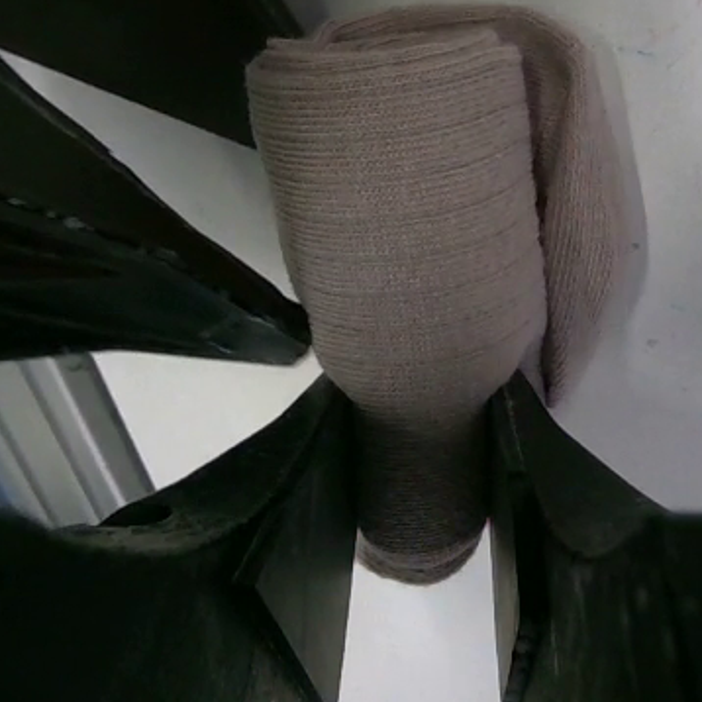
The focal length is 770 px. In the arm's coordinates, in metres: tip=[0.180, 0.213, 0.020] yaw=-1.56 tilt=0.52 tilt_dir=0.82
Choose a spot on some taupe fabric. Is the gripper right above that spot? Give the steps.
Taupe fabric: at (436, 144)
Where the gripper would land: (456, 335)
Offset right in the picture ≈ 0.013 m (as if seen from straight overhead; perspective puts the point's pixel left of the landing spot)
Offset up in the picture ≈ 0.055 m
Picture right, in the arm's axes = (cos(yaw), sin(yaw)) = (cos(-1.56), sin(-1.56)) = (0.011, -1.000)
Picture up, in the arm's axes = (-sin(yaw), cos(yaw)) = (1.000, 0.011)
Move = offset right * picture right + offset up * picture up = 0.013 * (0.011, -1.000) + 0.055 * (1.000, 0.011) = (0.055, -0.012) m
New position = tip + move = (0.180, 0.213) + (0.055, -0.012) = (0.235, 0.201) m
Length of the move = sqrt(0.055^2 + (-0.012)^2) = 0.056 m
Lined up (within 0.02 m)? 0.056 >= 0.02, so no
